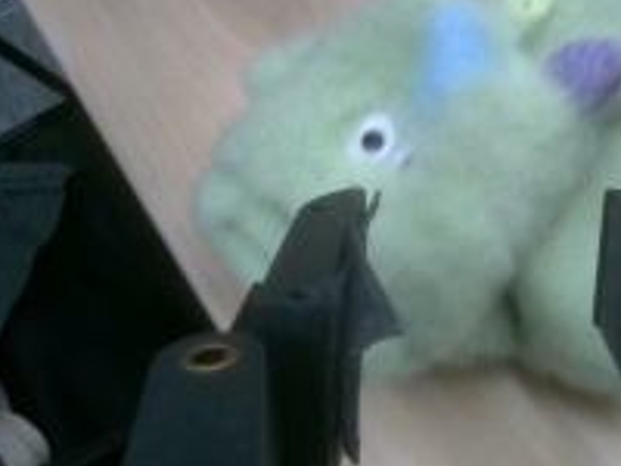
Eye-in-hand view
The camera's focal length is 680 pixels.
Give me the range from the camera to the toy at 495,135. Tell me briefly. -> The toy at 495,135 sits 4.7 inches from the camera.
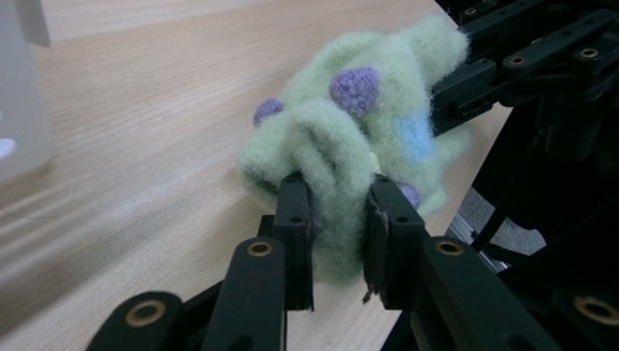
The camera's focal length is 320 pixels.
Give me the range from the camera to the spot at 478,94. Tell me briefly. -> The spot at 478,94 sits 4.7 inches from the camera.
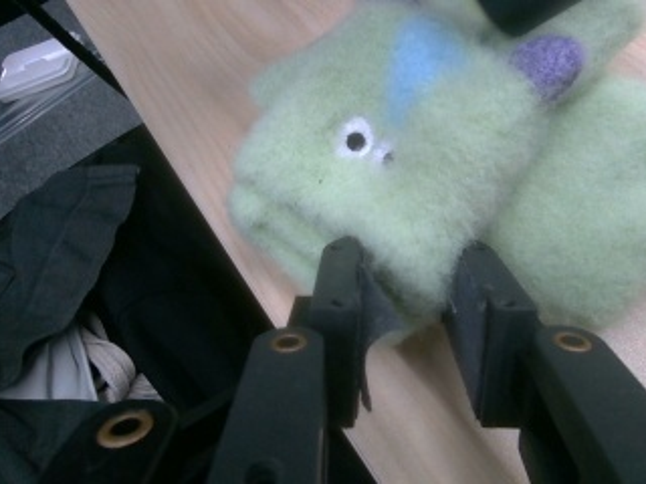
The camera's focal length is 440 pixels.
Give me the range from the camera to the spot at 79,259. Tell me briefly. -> The spot at 79,259 sits 10.0 inches from the camera.
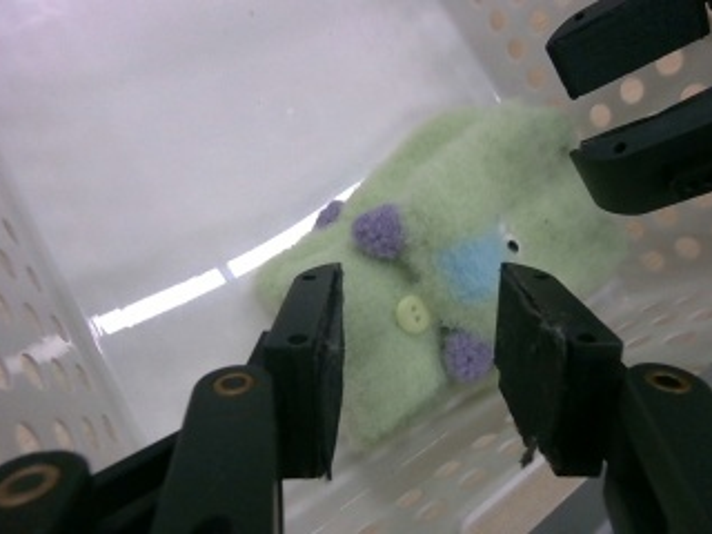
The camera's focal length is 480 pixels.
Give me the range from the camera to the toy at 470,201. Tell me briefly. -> The toy at 470,201 sits 5.4 inches from the camera.
